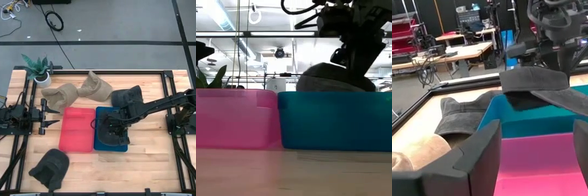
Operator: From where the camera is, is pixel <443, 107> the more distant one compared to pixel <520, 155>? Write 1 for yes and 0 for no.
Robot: 1
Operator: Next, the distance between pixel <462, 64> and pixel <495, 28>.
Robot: About 120.8cm
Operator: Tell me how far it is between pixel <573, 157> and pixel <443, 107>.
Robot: About 34.6cm
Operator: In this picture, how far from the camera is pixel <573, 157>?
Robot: About 31.5cm
